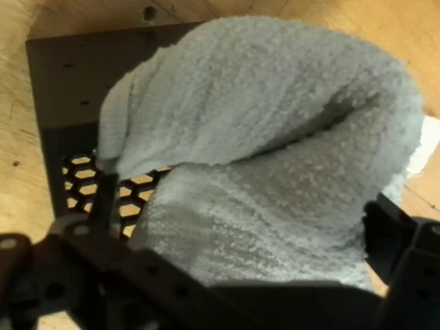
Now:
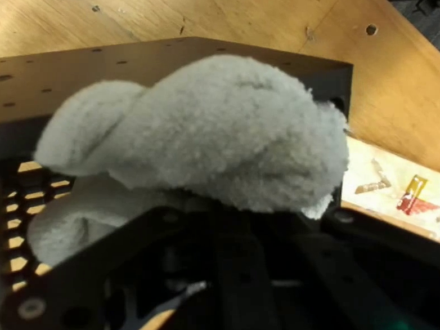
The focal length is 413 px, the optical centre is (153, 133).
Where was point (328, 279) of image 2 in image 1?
on the gripper
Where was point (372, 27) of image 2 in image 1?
out of view
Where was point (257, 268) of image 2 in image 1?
on the gripper
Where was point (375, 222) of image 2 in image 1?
on the gripper
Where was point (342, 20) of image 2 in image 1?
out of view
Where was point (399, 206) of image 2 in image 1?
hidden
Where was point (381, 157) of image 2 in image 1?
hidden
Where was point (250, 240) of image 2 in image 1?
on the gripper
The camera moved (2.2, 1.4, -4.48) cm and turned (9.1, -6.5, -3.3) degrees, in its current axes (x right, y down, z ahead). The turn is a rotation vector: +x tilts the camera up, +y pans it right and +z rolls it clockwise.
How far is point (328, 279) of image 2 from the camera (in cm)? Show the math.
Same point in image 1: it moves with the camera, so can't triangulate
Depth by eye ~ 8.8 cm
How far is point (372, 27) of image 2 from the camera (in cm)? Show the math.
Same point in image 1: out of view, so can't triangulate
Depth by eye ~ 33.9 cm
